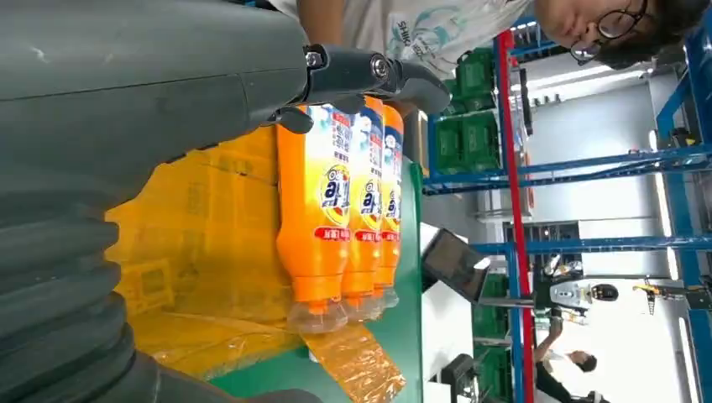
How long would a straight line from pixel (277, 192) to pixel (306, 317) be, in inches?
5.5

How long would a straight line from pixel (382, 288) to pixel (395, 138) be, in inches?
8.6

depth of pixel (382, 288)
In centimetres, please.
49.2

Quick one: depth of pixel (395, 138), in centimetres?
53.7

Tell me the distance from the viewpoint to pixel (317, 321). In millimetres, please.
371

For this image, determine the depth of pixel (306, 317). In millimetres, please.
372

